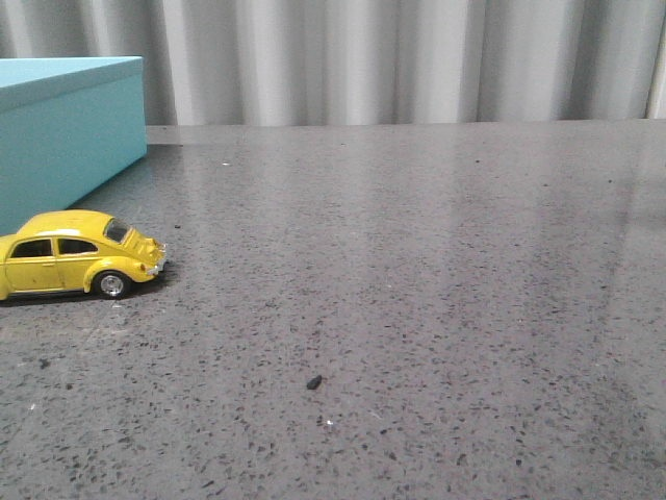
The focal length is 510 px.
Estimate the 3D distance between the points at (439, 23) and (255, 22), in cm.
24.6
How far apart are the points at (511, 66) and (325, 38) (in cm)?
27.3
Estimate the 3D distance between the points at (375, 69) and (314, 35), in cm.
11.3
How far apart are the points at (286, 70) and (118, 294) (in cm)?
50.8
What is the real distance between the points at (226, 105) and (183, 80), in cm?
7.6
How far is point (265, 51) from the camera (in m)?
0.685
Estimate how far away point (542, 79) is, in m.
0.700
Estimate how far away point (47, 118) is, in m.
0.371
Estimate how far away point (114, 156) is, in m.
0.488
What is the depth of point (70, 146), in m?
0.405
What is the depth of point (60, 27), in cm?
72.4
